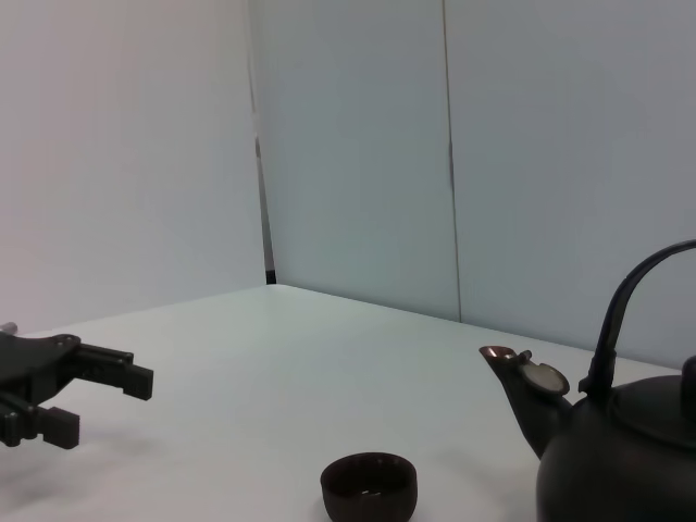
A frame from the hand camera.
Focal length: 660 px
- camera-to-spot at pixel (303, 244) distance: 38.6 inches
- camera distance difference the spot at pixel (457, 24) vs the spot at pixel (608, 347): 15.1 inches
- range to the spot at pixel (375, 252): 33.8 inches
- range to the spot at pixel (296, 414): 20.2 inches
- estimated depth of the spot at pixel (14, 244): 31.0 inches
